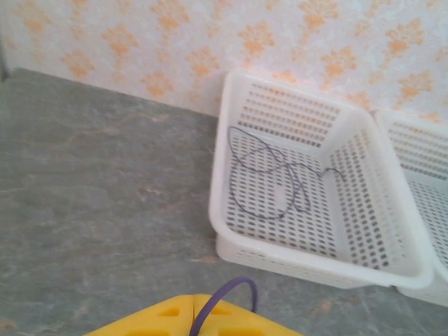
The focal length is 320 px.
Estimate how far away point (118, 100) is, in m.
0.58
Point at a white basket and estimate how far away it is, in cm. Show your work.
Location: (360, 236)
Edge pixels: (214, 161), (417, 209)
Apparent size = √((417 − 214)² + (209 − 161)²) = 209 px
True size ≈ 27.3 cm
Distance = focal length × true size ÷ apparent size = 320 × 27.3 ÷ 209 = 41.8 cm
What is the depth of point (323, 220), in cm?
50.4
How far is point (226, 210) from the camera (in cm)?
46.9
